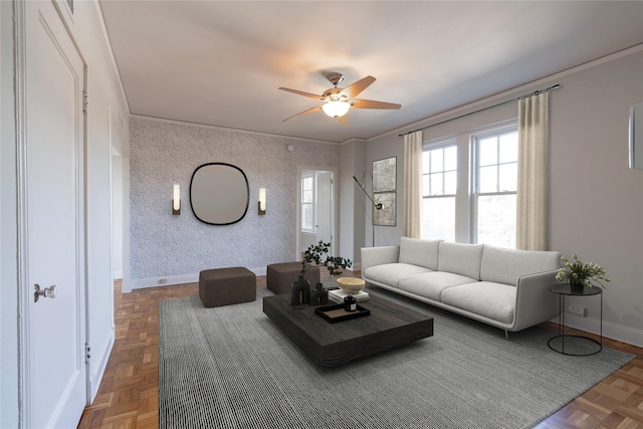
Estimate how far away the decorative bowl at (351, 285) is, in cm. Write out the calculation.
Opposite edges: (336, 282), (365, 282)
True span ≈ 28.4 cm
Span in pixels = 365 - 336 = 29 px
Focal length ≈ 310 px
Distance from the camera = focal length * true span / span in pixels = 310 * 28.4 / 29 = 303.6 cm
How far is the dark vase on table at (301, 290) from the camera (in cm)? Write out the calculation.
Opposite edges: (300, 275), (300, 305)
True span ≈ 30.8 cm
Span in pixels = 305 - 275 = 30 px
Distance from the camera = focal length * true span / span in pixels = 310 * 30.8 / 30 = 318.3 cm
